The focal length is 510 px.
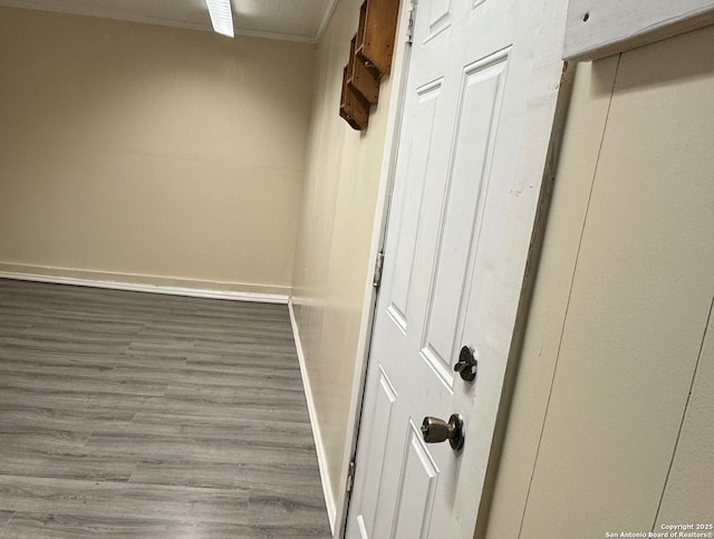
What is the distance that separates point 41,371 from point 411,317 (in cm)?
280

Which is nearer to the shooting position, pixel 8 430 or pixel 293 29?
pixel 8 430

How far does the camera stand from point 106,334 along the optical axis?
384 cm

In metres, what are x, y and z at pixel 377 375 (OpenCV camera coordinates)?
(0.06, 0.33, 1.57)

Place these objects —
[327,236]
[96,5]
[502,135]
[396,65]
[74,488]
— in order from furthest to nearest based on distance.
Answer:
[96,5], [327,236], [74,488], [396,65], [502,135]

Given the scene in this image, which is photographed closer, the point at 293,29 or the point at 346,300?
the point at 346,300

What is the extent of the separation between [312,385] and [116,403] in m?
1.10

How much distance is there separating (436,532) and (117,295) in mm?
4580

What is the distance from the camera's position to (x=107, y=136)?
4.82 m

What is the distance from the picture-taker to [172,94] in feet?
15.8

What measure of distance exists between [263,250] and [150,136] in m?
1.53

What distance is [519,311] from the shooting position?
2.31 feet

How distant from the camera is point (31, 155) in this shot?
477cm

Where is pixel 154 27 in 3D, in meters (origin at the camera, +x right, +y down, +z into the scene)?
(-1.87, -2.23, 4.68)

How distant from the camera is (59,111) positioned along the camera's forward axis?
472 cm

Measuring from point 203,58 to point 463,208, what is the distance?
14.8ft

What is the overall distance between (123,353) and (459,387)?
318 centimetres

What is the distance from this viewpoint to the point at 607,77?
0.59 m

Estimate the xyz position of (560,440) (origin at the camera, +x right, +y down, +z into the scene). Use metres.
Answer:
(0.24, 0.20, 0.61)

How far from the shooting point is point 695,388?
17.1 inches

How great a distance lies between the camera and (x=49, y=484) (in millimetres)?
2088

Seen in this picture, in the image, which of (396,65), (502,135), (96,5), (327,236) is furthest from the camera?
(96,5)

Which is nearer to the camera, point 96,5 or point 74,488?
point 74,488
